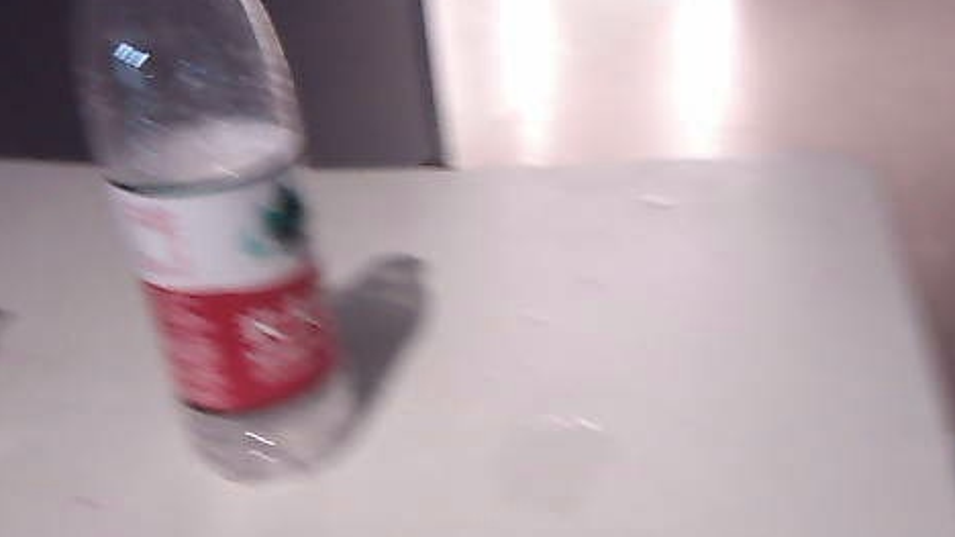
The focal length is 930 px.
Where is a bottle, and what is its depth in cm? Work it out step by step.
Position in the image: (182, 72)
Endpoints: (105, 176), (301, 127)
Apparent size = sqrt((301 - 105)^2 + (176 - 127)^2) = 202 px
True size ≈ 6.7 cm
Distance from the camera = focal length * true size / apparent size = 930 * 6.7 / 202 = 30.8 cm
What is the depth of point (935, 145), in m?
2.628
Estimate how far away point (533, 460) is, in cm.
37.2
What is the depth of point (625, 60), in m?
3.563
